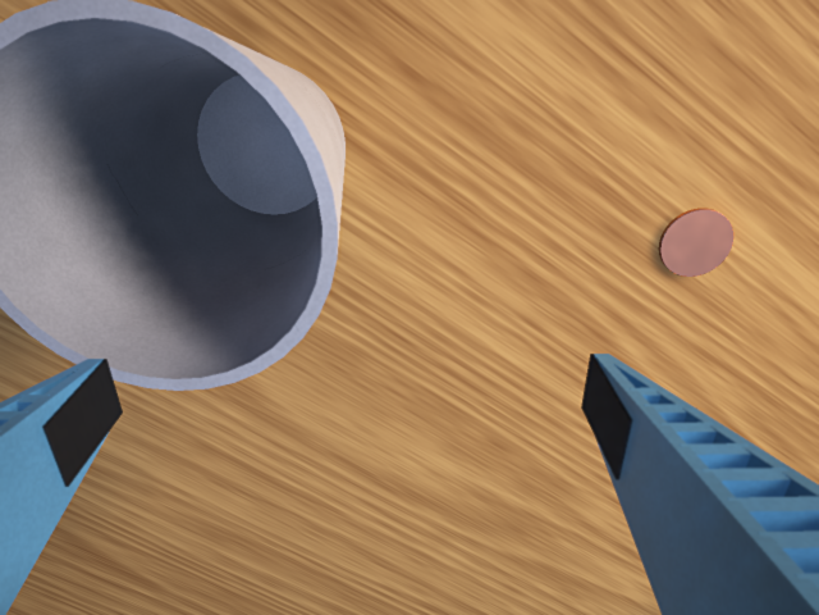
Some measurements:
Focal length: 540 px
How far away is the coin from the hand's fingertips? Tell me briefly.
Distance from the fingertips to the coin: 15.0 cm.
What lateral and vertical jog brings the TCP onto the line toward the cup? Answer in a sentence.
The alignment correction needed for the cup in the gripper frame is 6.2 cm to the left and 2.0 cm up.
Report the distance the cup lies ahead of the fingertips along the gripper's heading. Answer in a sentence.
The cup lies ahead of the gripper tips, along the gripper axis, by 7.1 cm.
